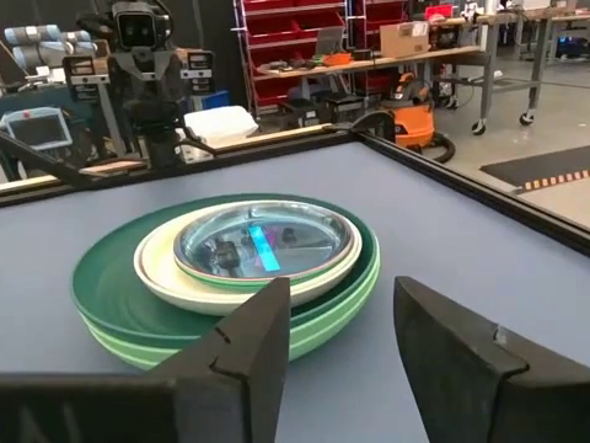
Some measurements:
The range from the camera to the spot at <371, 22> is 4.622 m.
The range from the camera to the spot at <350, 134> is 0.775 m.
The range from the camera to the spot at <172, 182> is 0.675 m.
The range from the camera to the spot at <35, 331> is 0.343 m.
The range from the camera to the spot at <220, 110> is 2.585 m.
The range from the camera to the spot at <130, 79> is 0.476 m.
